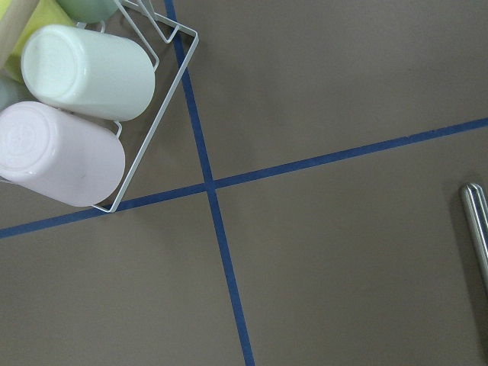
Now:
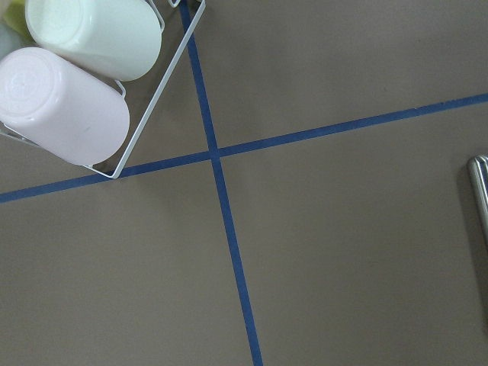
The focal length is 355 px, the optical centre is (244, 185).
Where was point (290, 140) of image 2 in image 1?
[284, 171]
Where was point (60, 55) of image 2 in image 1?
[56, 107]
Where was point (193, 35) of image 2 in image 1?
[187, 69]
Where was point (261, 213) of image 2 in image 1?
[257, 244]
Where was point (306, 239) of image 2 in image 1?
[302, 269]
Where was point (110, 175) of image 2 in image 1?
[108, 210]
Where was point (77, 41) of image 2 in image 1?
[72, 94]
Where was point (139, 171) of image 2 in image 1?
[136, 204]
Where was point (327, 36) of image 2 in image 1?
[319, 68]
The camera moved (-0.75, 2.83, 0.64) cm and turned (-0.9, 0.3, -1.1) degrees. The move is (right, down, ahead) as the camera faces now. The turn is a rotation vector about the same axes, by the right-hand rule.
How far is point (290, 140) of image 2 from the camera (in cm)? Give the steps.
Match in image 1: (284, 171)
Lens distortion: small
Without the rotation = (284, 171) rotated by (0.9, -0.3, 1.1) degrees = (282, 166)
Disparity in y = 166 - 140 = 26 px
Pixels from centre = 166 - 185 = -19 px
Depth = (focal length * move down - pixels from centre * move ahead) / disparity = (355 * 2.83 - (-19) * 0.64) / 26 = (1004.65 - (-12.16)) / 26 = 1016.81 / 26 = 39.1 cm
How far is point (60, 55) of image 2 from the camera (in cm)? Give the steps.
Match in image 1: (56, 107)
Lens distortion: small
Without the rotation = (56, 107) rotated by (0.9, -0.3, 1.1) degrees = (55, 97)
Disparity in y = 97 - 55 = 42 px
Pixels from centre = 97 - 185 = -88 px
Depth = (focal length * move down - pixels from centre * move ahead) / disparity = (355 * 2.83 - (-88) * 0.64) / 42 = (1004.65 - (-56.32)) / 42 = 1060.97 / 42 = 25.3 cm
